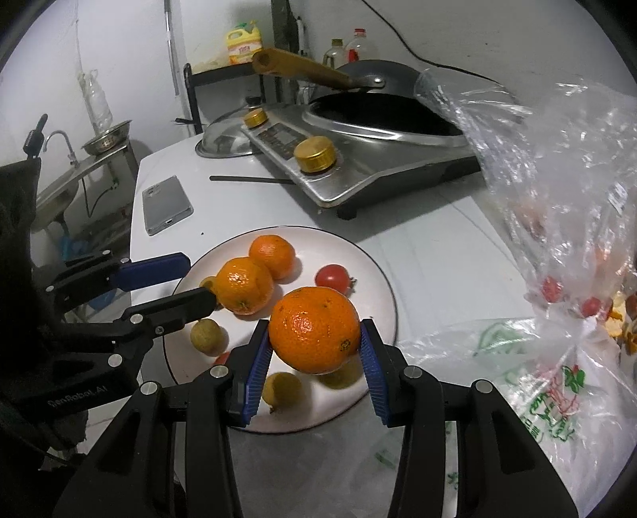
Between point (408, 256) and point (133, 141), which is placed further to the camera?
point (133, 141)

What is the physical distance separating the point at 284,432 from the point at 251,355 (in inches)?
2.46

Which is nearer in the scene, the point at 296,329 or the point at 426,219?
the point at 296,329

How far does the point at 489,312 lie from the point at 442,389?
175 mm

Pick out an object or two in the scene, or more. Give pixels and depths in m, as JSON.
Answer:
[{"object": "red tomato", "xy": [333, 278], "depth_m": 0.189}, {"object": "white plate", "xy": [358, 255], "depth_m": 0.203}]

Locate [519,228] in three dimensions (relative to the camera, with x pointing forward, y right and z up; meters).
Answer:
(0.218, 0.247, 0.039)

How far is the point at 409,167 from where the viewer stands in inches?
8.59

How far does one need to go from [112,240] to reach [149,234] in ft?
4.59

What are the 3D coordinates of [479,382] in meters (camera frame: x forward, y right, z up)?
(0.063, 0.057, -0.042)

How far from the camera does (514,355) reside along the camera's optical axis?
13.6 centimetres

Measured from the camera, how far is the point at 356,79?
1.041ft

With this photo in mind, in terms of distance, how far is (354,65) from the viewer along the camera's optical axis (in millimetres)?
348

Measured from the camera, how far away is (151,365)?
6.54 inches

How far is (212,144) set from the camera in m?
0.50

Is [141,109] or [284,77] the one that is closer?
[284,77]

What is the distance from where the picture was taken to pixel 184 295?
119mm

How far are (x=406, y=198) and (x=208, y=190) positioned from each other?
304 mm

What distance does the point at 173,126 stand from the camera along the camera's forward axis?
1.08 m
